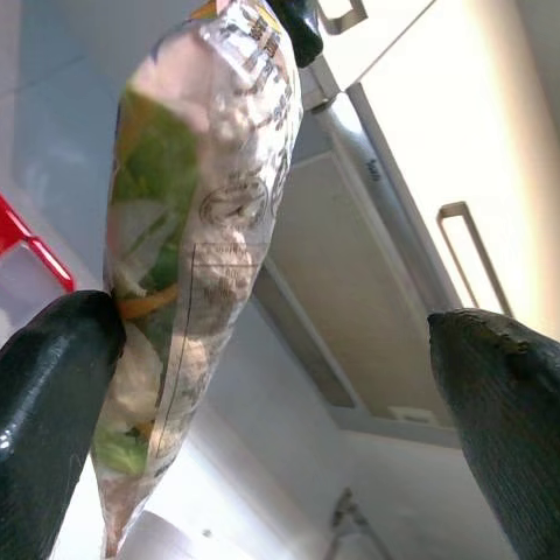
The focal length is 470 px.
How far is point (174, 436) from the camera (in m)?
0.114
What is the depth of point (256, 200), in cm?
7.9
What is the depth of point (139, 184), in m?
0.075
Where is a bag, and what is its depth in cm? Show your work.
Position in the image: (197, 258)
Edges: (106, 253), (251, 291)
Size in pixels = √((251 − 106)² + (291 − 253)²) = 150 px
Real size ≈ 2.8 cm
Distance from the camera = focal length × real size ÷ size in pixels = 470 × 2.8 ÷ 150 = 8.8 cm
